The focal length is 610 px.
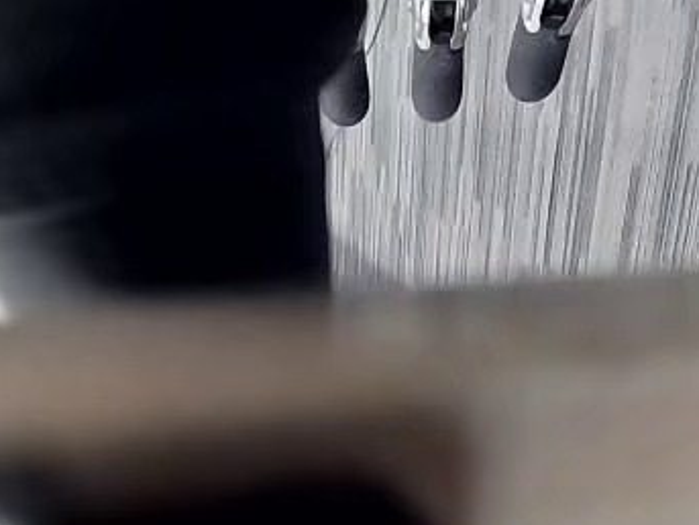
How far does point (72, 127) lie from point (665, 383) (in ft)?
0.185

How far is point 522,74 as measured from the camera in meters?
0.207

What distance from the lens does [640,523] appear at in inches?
2.41

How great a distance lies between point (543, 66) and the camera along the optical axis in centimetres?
19.8

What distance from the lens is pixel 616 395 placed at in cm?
5.9

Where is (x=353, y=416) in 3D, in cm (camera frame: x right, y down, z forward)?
(0.0, 1.1, 4.5)

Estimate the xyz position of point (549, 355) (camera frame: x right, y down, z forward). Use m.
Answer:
(0.018, 0.008, 0.056)

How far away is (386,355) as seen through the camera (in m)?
0.046

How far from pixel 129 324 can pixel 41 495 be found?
12 millimetres

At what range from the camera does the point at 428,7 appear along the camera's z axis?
145mm

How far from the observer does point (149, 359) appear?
4.4cm

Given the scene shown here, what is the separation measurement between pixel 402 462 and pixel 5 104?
0.040m

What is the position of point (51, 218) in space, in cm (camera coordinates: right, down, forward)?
(-2.2, -0.3, 4.6)

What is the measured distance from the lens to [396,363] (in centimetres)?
4.6

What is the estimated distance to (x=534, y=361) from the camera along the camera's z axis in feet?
0.183
